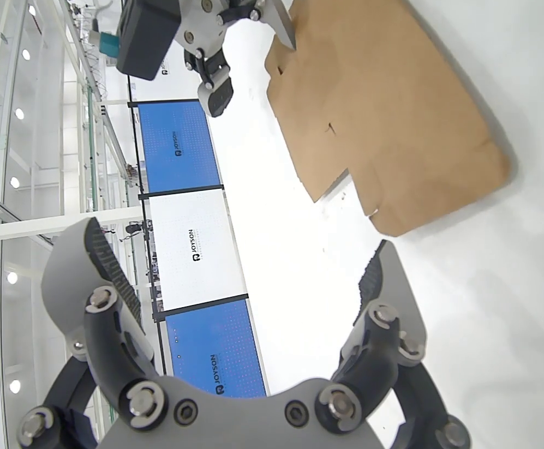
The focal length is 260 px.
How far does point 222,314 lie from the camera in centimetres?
287.4

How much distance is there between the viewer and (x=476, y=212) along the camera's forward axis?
0.454 ft

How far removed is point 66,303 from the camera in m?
0.07

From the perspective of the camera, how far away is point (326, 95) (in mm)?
221

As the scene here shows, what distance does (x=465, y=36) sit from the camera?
0.422 feet

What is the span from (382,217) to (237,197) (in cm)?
41.4

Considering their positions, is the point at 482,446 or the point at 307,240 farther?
the point at 307,240

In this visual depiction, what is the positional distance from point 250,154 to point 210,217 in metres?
2.83

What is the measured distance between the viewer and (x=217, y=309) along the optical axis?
9.426 feet

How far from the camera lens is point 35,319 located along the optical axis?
3.86 metres

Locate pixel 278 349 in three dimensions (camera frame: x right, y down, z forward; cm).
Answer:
(1.1, 21.9, 45.5)

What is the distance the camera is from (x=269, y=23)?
0.24m

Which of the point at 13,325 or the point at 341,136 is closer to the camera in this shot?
the point at 341,136

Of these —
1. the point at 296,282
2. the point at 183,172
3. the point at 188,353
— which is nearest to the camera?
the point at 296,282

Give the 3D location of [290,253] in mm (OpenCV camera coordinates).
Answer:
(24, 39, 354)

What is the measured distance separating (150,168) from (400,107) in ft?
11.24

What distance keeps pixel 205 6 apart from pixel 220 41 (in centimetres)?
4.1
